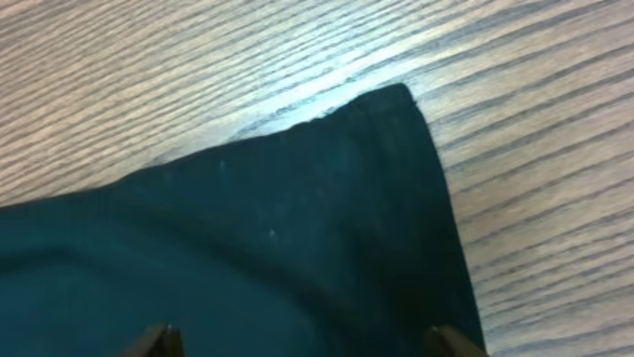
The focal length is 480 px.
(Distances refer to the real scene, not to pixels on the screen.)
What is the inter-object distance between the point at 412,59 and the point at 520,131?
0.051 meters

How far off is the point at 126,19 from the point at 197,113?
5.6cm

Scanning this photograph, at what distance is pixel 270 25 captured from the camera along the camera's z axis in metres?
0.207

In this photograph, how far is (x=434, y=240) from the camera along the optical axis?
19.9 centimetres

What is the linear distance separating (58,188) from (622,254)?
0.247 m

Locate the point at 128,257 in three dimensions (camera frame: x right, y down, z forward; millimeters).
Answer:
(-89, 37, 222)

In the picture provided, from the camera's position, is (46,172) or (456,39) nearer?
(456,39)

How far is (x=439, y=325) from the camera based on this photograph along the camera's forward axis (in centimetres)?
20.0

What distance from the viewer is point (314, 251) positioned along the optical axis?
0.207 metres

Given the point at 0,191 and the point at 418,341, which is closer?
the point at 418,341

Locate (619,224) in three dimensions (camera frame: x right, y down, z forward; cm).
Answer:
(11.6, 1.8, 18.8)

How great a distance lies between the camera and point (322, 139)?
0.671ft

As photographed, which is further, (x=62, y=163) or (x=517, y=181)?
(x=62, y=163)

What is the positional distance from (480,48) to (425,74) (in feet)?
0.077

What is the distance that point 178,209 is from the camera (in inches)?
8.53

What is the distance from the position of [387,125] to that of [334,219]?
46mm

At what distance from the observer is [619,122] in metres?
0.187

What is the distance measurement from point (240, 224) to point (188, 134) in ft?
0.155

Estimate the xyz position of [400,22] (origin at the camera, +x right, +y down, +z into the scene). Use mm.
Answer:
(34, -64, 198)

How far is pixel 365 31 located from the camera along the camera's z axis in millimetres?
201

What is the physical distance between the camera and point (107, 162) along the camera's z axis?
0.729ft
